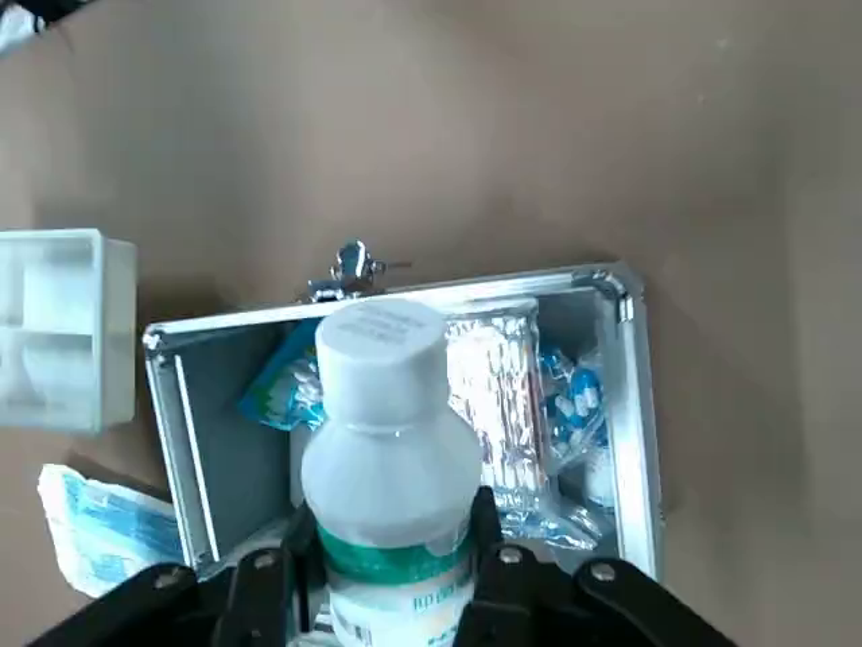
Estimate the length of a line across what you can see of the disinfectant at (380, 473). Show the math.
True span ≈ 4.1 cm
Edge pixels: (302, 473), (480, 473)
Span in the image = 480 - 302 = 178 px
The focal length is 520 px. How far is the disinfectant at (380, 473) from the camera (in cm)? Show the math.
Distance from the camera = focal length · true span / span in the image = 520 · 4.1 / 178 = 12.0 cm
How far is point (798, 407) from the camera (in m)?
0.268
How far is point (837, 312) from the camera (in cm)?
25.5
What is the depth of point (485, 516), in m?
0.126
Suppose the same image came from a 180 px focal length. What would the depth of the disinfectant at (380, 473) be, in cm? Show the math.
Distance from the camera = focal length · true span / span in the image = 180 · 4.1 / 178 = 4.1 cm
